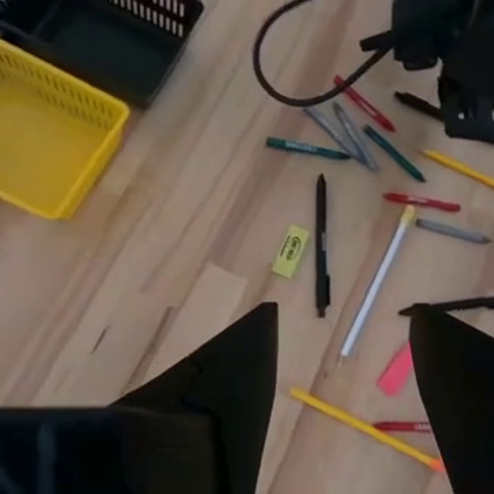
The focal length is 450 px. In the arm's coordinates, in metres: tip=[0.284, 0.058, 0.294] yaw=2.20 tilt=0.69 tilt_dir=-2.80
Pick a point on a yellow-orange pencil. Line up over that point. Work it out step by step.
Yellow-orange pencil: pixel (298, 393)
Spot straight below the gripper: (248, 375)
Gap right in the picture: about 0.045 m
Gap up in the picture: about -0.014 m
Picture right, in the arm's axes = (cos(yaw), sin(yaw)) = (cos(2.20), sin(2.20)) = (-0.589, 0.808)
Picture up, in the arm's axes = (-sin(yaw), cos(yaw)) = (-0.808, -0.589)
Move = gap right * picture right + gap up * picture up = 0.045 * (-0.589, 0.808) + (-0.014) * (-0.808, -0.589) = (-0.015, 0.045) m
Target = tip + move = (0.284, 0.058) + (-0.015, 0.045) = (0.269, 0.103) m
Distance to move = sqrt((-0.015)^2 + 0.045^2) = 0.047 m
Lined up already (within 0.02 m)? 0.047 >= 0.02, so no
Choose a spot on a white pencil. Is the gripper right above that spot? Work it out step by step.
White pencil: pixel (408, 217)
Spot straight below the gripper: (248, 375)
Gap right in the picture: about 0.160 m
Gap up in the picture: about 0.159 m
Picture right, in the arm's axes = (cos(yaw), sin(yaw)) = (cos(2.20), sin(2.20)) = (-0.589, 0.808)
Picture up, in the arm's axes = (-sin(yaw), cos(yaw)) = (-0.808, -0.589)
Move = gap right * picture right + gap up * picture up = 0.160 * (-0.589, 0.808) + 0.159 * (-0.808, -0.589) = (-0.223, 0.036) m
Target = tip + move = (0.284, 0.058) + (-0.223, 0.036) = (0.061, 0.094) m
Distance to move = sqrt((-0.223)^2 + 0.036^2) = 0.226 m
Lined up (within 0.02 m)? 0.226 >= 0.02, so no
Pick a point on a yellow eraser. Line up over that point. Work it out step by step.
Yellow eraser: pixel (295, 244)
Spot straight below the gripper: (248, 375)
Gap right in the picture: about 0.042 m
Gap up in the picture: about 0.122 m
Picture right, in the arm's axes = (cos(yaw), sin(yaw)) = (cos(2.20), sin(2.20)) = (-0.589, 0.808)
Picture up, in the arm's axes = (-sin(yaw), cos(yaw)) = (-0.808, -0.589)
Move = gap right * picture right + gap up * picture up = 0.042 * (-0.589, 0.808) + 0.122 * (-0.808, -0.589) = (-0.123, -0.038) m
Target = tip + move = (0.284, 0.058) + (-0.123, -0.038) = (0.161, 0.020) m
Distance to move = sqrt((-0.123)^2 + (-0.038)^2) = 0.129 m
Lined up already (within 0.02 m)? 0.129 >= 0.02, so no
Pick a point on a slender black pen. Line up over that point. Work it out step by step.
Slender black pen: pixel (323, 279)
Spot straight below the gripper: (248, 375)
Gap right in the picture: about 0.068 m
Gap up in the picture: about 0.089 m
Picture right, in the arm's axes = (cos(yaw), sin(yaw)) = (cos(2.20), sin(2.20)) = (-0.589, 0.808)
Picture up, in the arm's axes = (-sin(yaw), cos(yaw)) = (-0.808, -0.589)
Move = gap right * picture right + gap up * picture up = 0.068 * (-0.589, 0.808) + 0.089 * (-0.808, -0.589) = (-0.112, 0.003) m
Target = tip + move = (0.284, 0.058) + (-0.112, 0.003) = (0.172, 0.061) m
Distance to move = sqrt((-0.112)^2 + 0.003^2) = 0.112 m
Lined up already (within 0.02 m)? 0.112 >= 0.02, so no
